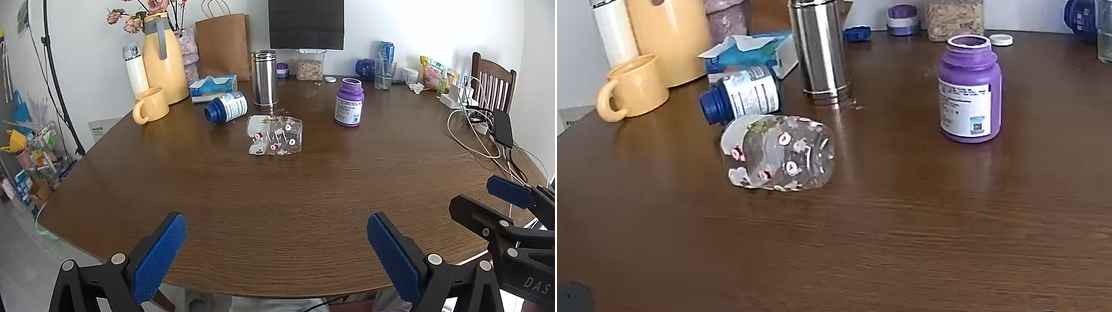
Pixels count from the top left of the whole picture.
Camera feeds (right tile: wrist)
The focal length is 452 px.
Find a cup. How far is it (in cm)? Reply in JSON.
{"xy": [780, 160], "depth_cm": 37.5}
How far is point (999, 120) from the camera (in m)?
0.44
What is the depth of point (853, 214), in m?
0.37
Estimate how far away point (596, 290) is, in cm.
31.6
